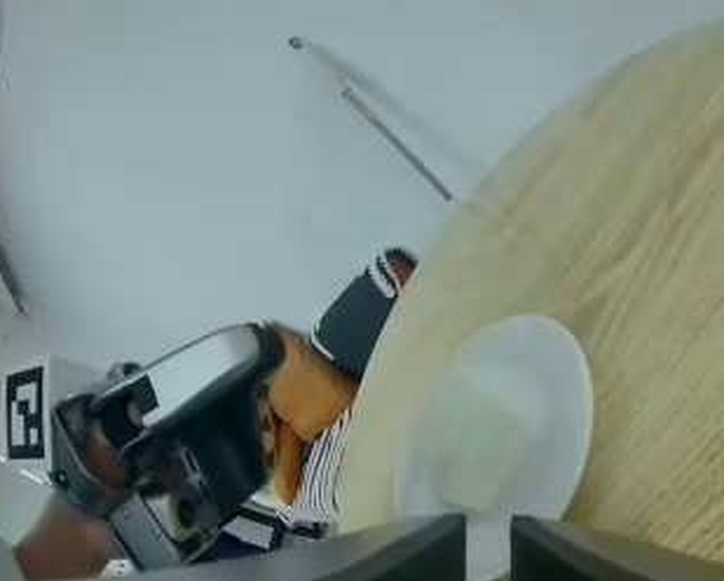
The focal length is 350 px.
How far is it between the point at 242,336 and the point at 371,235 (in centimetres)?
94.3

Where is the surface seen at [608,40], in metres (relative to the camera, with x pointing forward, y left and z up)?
(0.532, -0.431, 0.530)

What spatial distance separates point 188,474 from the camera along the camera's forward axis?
0.226 m

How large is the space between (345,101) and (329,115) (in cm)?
6.0

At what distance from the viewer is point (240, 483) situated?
23.5 centimetres

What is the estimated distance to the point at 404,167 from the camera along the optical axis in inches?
36.64

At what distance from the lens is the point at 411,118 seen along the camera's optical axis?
33.02 inches

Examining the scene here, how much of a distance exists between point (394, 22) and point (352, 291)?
0.772m

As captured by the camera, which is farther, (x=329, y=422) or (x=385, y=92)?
(x=329, y=422)

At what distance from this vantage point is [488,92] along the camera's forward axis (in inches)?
28.41

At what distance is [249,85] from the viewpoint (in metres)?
0.941

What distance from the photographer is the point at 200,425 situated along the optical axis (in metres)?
0.225

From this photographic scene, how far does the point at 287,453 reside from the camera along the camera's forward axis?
4.737 feet

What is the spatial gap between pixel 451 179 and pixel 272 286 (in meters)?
0.838

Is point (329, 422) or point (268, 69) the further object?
point (329, 422)

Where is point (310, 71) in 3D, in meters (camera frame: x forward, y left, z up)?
(0.856, 0.152, 0.526)

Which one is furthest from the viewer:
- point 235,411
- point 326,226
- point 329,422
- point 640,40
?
point 329,422
